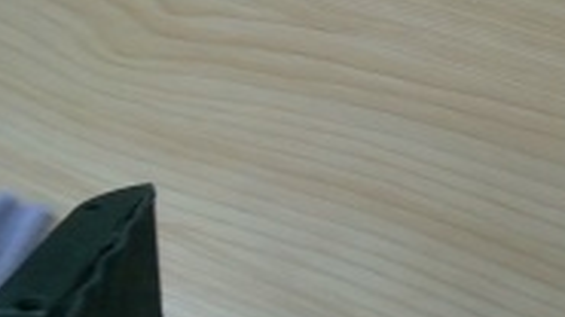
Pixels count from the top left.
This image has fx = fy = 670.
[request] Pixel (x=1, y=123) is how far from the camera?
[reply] 21.1 centimetres
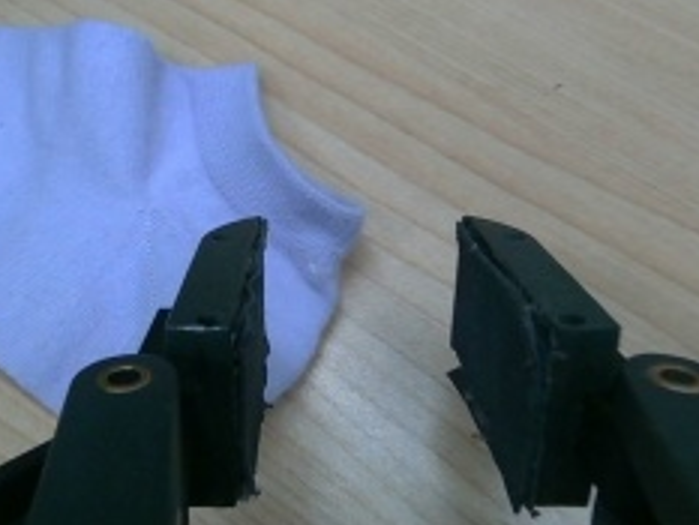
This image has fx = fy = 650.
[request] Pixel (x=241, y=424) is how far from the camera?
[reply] 7.6 centimetres
